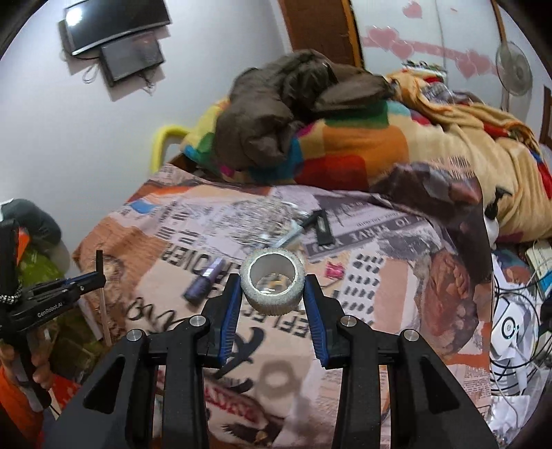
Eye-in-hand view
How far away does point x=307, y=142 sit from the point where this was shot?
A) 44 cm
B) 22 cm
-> A) 44 cm
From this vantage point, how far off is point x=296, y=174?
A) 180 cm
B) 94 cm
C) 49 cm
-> C) 49 cm
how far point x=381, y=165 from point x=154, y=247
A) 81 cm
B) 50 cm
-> B) 50 cm
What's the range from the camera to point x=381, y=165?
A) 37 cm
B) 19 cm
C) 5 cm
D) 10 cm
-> A) 37 cm
